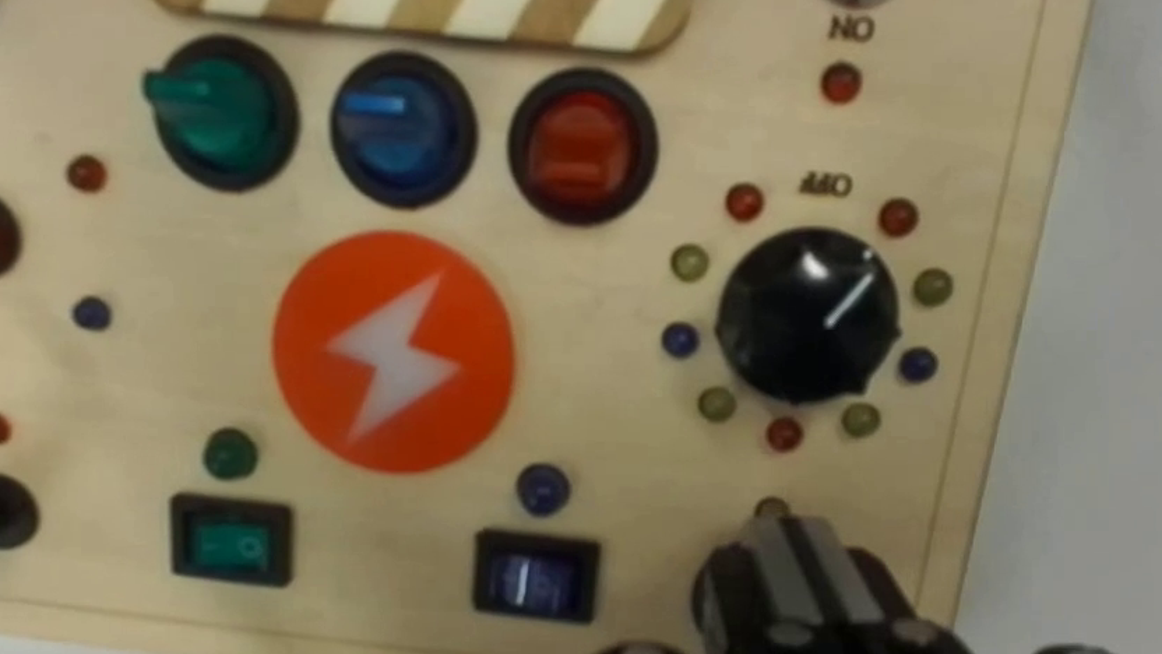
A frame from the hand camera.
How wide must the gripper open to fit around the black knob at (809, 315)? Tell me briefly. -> Probably around 2.6 centimeters.
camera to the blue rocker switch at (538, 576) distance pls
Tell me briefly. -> 17.5 centimeters or so.
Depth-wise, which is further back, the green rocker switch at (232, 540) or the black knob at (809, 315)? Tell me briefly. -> I'd go with the green rocker switch.
